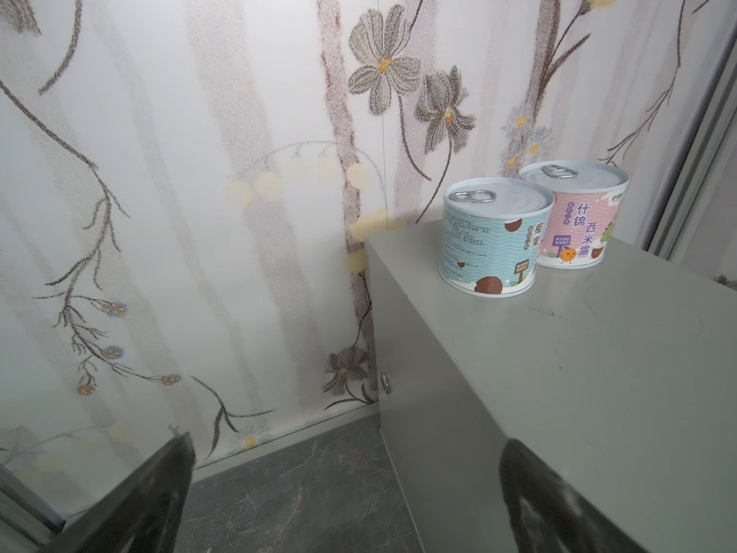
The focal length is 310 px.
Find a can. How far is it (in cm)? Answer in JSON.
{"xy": [496, 218], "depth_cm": 20.5}
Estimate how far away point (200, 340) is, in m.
0.443
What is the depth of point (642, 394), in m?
0.160
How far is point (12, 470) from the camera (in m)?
0.430
